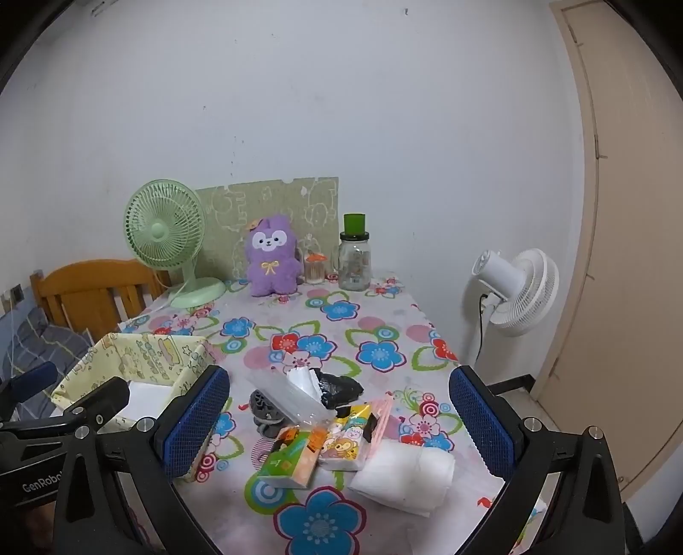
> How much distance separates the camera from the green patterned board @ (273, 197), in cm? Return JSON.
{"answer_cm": 68.9}
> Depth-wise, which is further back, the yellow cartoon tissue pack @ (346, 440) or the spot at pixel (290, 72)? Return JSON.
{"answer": "spot at pixel (290, 72)"}
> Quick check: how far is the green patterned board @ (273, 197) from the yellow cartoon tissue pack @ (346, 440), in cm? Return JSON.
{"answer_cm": 64.7}
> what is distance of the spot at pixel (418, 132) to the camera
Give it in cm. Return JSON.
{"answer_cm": 64.3}
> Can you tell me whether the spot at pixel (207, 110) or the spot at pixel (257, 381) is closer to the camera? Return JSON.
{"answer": "spot at pixel (257, 381)"}
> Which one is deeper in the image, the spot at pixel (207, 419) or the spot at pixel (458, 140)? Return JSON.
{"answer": "spot at pixel (458, 140)"}
